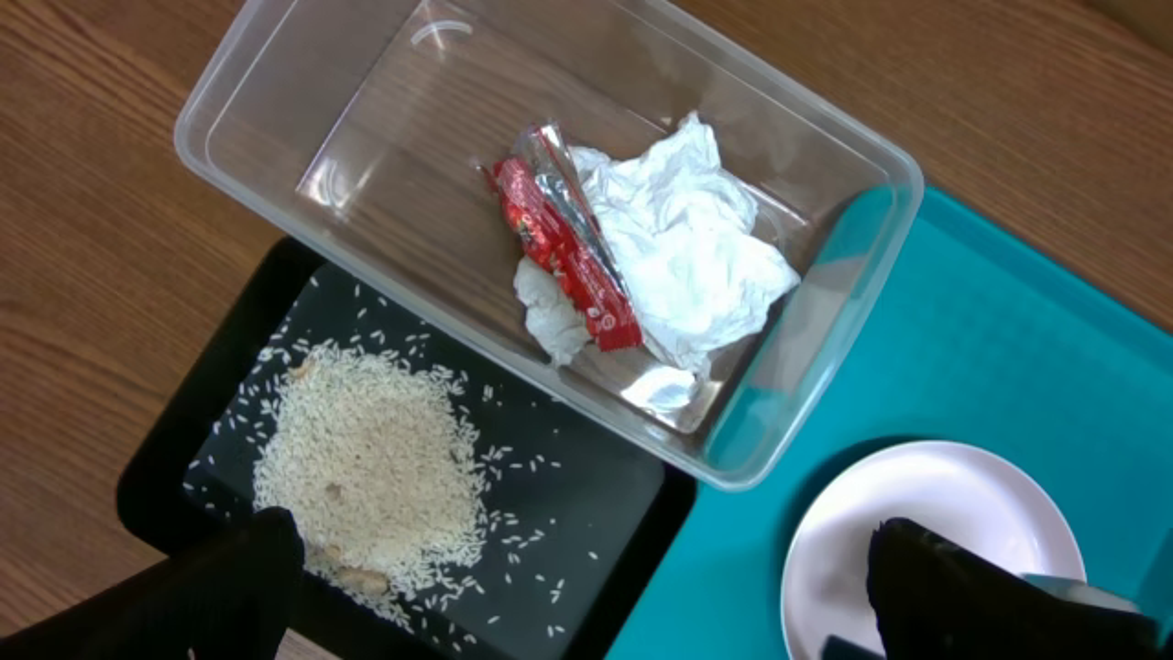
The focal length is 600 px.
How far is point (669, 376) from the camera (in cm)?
36.2
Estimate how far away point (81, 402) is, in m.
0.349
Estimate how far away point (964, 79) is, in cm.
39.9
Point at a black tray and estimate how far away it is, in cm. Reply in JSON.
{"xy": [616, 497], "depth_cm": 36.2}
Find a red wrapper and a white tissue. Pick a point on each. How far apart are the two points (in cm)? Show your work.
Red wrapper: at (552, 220), depth ≈ 32.4 cm
White tissue: at (706, 275), depth ≈ 34.8 cm
Gap across the image ≈ 9.3 cm
Depth gap = 34.8 − 32.4 = 2.4 cm
Total distance = √(gap across the image² + depth gap²) = √(9.3² + 2.4²) = 9.6 cm
